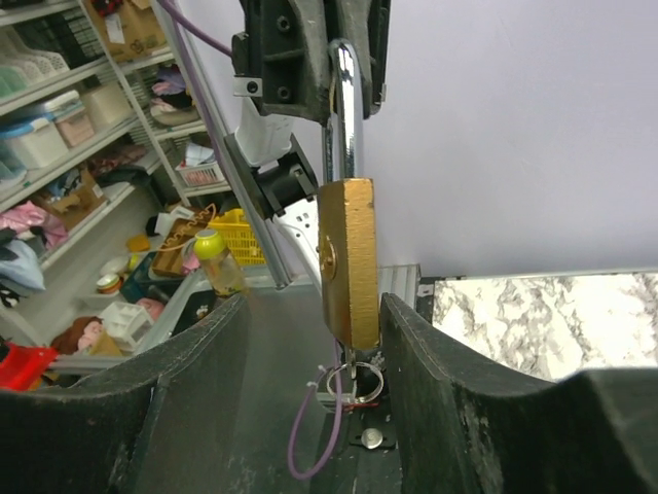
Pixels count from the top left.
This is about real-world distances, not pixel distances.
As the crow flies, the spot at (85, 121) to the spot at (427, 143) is 6.9ft.
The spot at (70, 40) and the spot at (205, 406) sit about 9.5ft from each other.
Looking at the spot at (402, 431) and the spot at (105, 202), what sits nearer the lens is the spot at (402, 431).
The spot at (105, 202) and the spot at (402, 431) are 7.9ft apart.
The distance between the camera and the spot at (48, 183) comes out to 6.2ft.
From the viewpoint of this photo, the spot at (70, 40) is 7.4ft away.
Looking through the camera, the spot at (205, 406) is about 0.3ft away.
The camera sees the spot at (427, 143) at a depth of 2.2ft.
